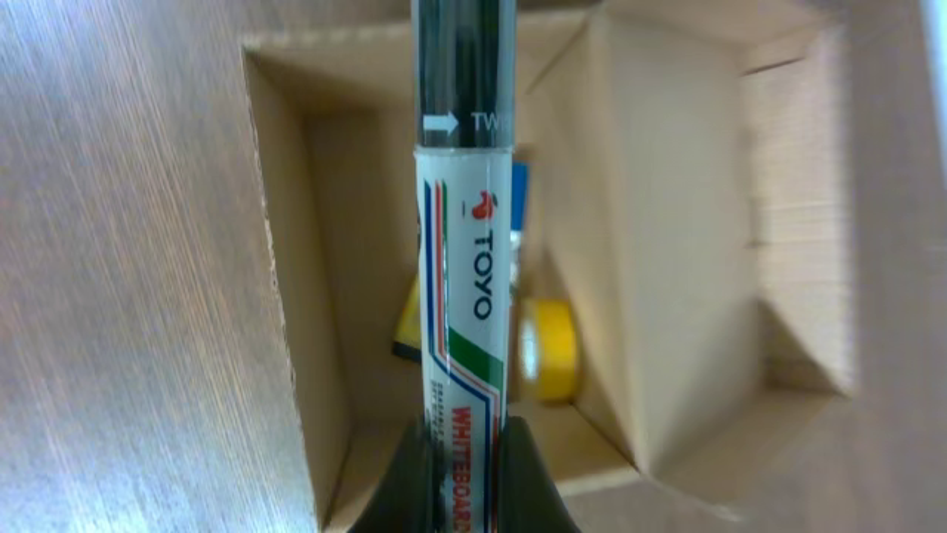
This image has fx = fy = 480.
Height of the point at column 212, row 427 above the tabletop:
0 mm
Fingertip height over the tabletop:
194 mm
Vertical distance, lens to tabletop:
285 mm
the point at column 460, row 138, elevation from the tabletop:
219 mm
